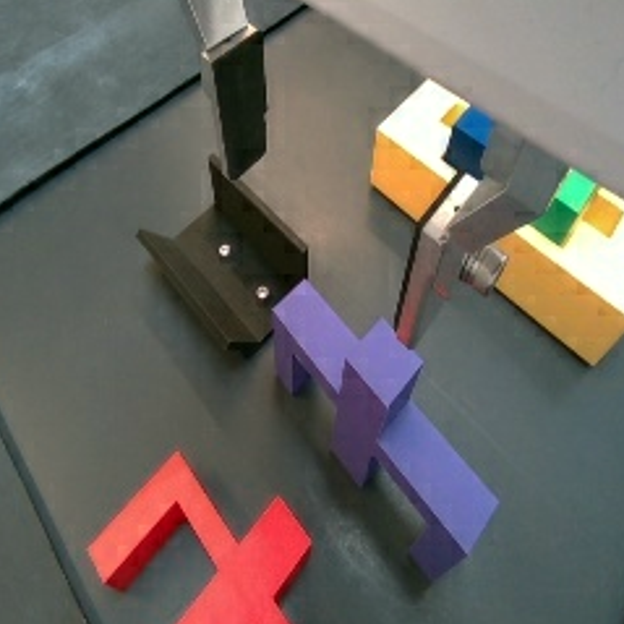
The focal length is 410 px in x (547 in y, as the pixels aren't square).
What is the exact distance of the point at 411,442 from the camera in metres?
0.234

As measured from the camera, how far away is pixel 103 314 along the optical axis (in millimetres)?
344

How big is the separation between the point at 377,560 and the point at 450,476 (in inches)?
3.03

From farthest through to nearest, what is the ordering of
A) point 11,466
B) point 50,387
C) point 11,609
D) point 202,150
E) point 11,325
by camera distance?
point 202,150
point 11,325
point 50,387
point 11,466
point 11,609

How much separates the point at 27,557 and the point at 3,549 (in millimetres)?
15

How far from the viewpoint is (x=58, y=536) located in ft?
0.877

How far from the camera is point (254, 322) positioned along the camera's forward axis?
0.338 meters

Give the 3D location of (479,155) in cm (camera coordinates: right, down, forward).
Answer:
(13.6, -9.6, 33.6)

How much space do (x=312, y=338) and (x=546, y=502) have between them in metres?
0.188

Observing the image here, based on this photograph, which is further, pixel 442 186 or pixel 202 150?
pixel 202 150

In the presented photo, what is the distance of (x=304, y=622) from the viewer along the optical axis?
25.1 cm

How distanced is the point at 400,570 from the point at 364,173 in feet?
0.935

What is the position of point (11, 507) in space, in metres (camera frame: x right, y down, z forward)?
(-0.201, 0.099, 0.263)

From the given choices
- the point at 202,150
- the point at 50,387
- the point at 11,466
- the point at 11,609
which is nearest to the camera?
the point at 11,609

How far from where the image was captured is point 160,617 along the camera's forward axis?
249 millimetres

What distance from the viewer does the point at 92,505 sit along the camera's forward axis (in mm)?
277

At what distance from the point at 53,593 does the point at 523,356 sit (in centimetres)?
36.1

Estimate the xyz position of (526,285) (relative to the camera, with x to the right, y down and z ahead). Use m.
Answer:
(0.176, -0.016, 0.340)

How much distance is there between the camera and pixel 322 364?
0.834 ft

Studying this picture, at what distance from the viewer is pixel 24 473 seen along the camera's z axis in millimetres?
285

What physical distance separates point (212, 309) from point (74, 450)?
12.8 cm

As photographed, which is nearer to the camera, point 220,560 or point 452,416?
point 220,560

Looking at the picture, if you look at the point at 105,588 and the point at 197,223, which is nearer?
the point at 105,588
